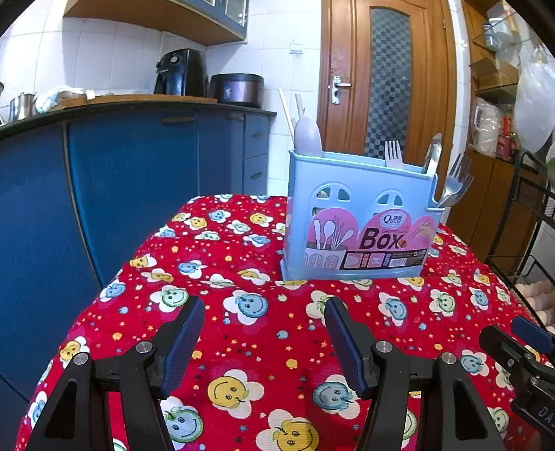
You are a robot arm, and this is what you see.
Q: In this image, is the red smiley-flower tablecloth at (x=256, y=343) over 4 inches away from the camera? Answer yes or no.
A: yes
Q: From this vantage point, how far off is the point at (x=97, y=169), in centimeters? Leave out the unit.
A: 39.1
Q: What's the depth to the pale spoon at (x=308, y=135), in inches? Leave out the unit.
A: 7.5
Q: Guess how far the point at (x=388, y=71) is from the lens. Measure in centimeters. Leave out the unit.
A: 104.1
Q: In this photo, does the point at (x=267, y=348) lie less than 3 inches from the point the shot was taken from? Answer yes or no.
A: no
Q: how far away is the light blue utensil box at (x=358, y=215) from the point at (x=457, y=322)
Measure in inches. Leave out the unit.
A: 6.6
